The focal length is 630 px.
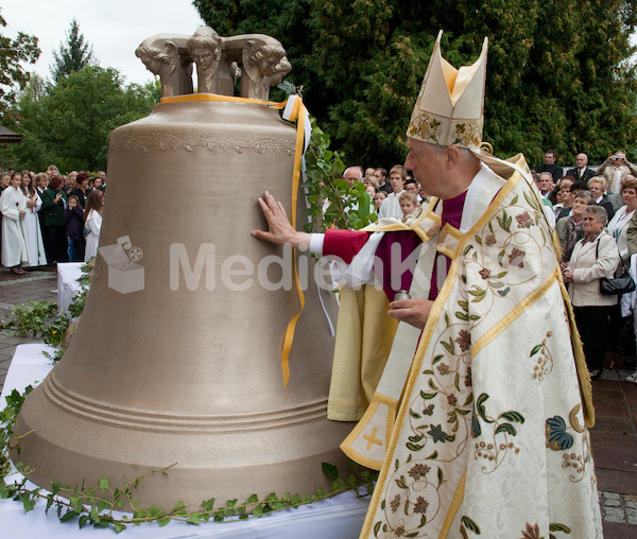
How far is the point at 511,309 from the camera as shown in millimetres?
1714

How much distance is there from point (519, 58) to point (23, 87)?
50.5 feet

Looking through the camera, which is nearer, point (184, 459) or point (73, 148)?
point (184, 459)

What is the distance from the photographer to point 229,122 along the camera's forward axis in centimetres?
217

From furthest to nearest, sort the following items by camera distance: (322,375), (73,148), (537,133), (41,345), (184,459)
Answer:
(73,148), (537,133), (41,345), (322,375), (184,459)

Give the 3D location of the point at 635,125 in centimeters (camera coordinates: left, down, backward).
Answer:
(-790, -359, -1577)

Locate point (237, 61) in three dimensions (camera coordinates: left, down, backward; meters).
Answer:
(0.31, -0.79, -2.41)

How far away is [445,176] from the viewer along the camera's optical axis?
190 centimetres

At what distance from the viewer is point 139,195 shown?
7.23 ft

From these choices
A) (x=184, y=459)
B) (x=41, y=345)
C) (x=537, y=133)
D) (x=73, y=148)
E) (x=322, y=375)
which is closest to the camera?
(x=184, y=459)

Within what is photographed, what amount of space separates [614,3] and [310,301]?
16292 mm

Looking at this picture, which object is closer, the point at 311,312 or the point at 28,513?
the point at 28,513

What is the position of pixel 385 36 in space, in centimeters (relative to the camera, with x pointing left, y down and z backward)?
(-143, -494, -1341)

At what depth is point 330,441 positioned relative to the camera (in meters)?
2.18

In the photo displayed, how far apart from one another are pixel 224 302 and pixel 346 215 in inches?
24.5

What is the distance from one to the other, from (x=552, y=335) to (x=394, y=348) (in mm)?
518

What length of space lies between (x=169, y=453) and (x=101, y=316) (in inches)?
23.6

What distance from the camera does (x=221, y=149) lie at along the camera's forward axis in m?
2.14

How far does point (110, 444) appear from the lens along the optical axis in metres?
2.04

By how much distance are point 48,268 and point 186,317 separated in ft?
35.6

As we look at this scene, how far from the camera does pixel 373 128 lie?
12.8 m

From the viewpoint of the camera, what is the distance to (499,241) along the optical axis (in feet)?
5.83
